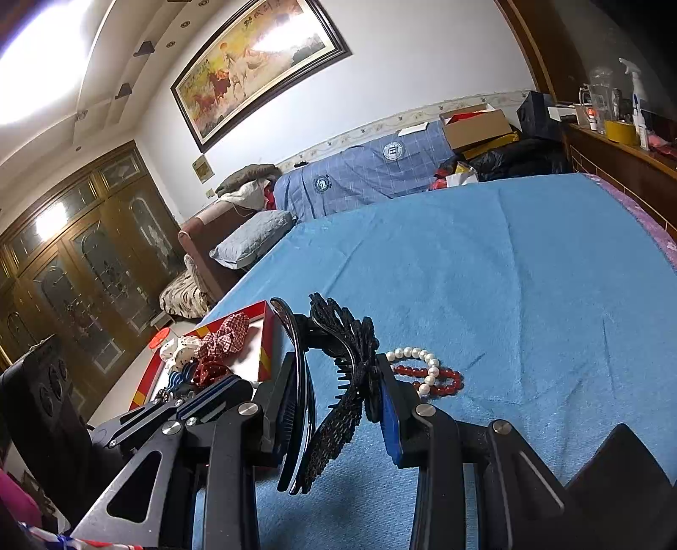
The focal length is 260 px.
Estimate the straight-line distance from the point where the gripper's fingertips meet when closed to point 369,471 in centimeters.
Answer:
11.6

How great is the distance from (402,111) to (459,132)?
664mm

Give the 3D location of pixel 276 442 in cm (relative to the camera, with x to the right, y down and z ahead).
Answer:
(-1.7, 4.5, 6.7)

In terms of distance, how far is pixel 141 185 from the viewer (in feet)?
9.264

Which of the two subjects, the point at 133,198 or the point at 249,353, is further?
the point at 133,198

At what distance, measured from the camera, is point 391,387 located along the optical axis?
3.61 inches

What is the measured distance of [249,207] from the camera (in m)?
2.020

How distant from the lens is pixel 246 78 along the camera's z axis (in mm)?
1603

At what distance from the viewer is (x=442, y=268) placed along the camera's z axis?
33.4cm

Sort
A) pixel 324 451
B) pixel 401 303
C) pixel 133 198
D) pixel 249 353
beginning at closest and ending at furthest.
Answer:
pixel 324 451 → pixel 401 303 → pixel 249 353 → pixel 133 198

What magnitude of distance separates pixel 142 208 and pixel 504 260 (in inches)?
163.77

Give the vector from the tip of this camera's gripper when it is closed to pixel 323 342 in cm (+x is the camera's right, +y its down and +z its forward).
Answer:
(-0.6, -1.1, -0.2)

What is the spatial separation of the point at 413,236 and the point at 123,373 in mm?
3869

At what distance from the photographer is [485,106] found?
3.606 ft

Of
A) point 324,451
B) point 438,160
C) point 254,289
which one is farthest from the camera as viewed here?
point 438,160

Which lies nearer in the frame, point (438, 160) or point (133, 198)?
point (438, 160)

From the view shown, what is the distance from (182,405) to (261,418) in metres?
0.108

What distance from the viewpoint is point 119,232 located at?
2614 millimetres

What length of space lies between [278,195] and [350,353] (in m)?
2.141

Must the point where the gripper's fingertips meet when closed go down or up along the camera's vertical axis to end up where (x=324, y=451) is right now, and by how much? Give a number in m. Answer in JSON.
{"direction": "down", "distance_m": 0.028}

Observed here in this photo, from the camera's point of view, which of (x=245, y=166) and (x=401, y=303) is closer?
(x=401, y=303)

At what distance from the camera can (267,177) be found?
83.06 inches

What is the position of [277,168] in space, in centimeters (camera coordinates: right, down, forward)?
(-51.3, -113.2, 215.2)

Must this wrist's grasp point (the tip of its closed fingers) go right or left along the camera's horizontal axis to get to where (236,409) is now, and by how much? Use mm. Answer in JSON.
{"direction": "left", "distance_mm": 34}

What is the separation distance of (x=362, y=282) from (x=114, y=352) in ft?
12.283

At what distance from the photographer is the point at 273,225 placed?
1.847 m

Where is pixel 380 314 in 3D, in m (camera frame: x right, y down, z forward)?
(0.058, 0.027, 0.317)
